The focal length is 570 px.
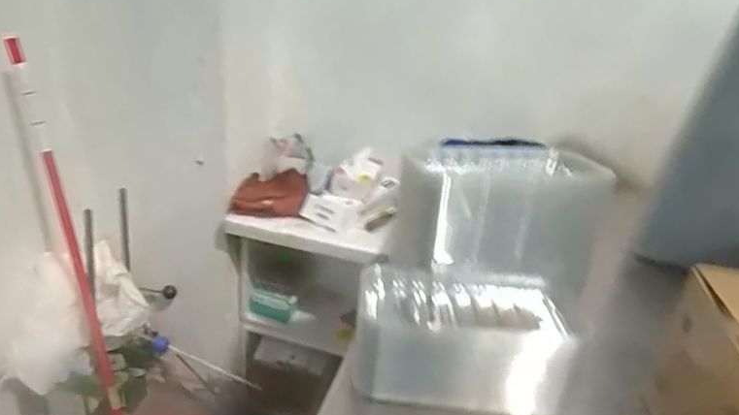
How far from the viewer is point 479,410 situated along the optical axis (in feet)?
2.133

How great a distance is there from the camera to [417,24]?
156.5 centimetres

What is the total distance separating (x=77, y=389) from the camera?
1234mm

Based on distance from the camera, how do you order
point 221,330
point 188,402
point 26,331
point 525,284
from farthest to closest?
point 188,402, point 221,330, point 26,331, point 525,284

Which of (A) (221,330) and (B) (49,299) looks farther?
(A) (221,330)

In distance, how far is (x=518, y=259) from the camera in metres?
0.722

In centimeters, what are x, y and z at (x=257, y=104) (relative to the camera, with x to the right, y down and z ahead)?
(-31.6, -28.3, 156.8)

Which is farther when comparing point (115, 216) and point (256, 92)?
point (256, 92)

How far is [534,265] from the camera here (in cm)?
72.5

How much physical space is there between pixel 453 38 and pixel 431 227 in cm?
105.0

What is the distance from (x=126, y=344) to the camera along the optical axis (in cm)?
135.6

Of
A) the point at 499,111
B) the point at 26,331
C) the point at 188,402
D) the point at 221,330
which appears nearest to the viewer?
the point at 26,331

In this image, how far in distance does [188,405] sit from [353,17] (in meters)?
1.165

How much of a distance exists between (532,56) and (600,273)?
2.854ft

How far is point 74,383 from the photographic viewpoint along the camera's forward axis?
121.9 cm

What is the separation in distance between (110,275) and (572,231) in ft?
3.209

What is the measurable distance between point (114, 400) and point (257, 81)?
88.1 centimetres

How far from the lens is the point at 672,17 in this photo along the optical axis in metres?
1.632

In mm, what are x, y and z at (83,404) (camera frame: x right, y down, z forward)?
(-713, 493, 1301)

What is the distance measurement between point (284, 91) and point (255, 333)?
66.2 centimetres

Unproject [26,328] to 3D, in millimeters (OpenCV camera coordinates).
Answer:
(-779, 274, 1177)

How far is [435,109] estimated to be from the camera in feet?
5.975

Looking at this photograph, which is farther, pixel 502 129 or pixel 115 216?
pixel 502 129
